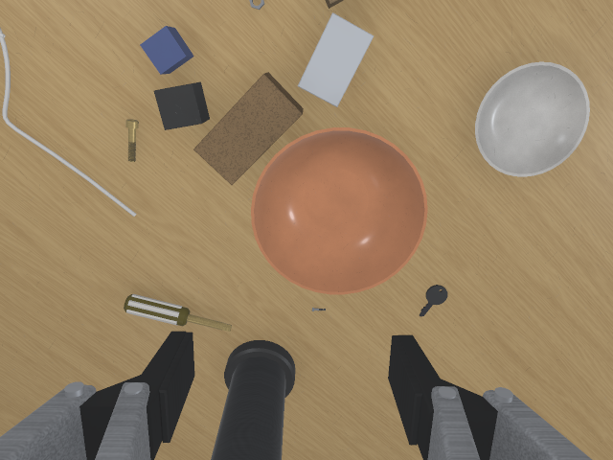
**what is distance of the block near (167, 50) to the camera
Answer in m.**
around 0.419 m

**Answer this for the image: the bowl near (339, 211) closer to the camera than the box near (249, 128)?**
no

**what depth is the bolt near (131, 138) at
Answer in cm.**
around 46.9 cm

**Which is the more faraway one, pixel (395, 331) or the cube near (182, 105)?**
pixel (395, 331)

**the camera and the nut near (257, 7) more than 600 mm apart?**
no

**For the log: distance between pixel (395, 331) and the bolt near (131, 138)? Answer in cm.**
around 38.0 cm

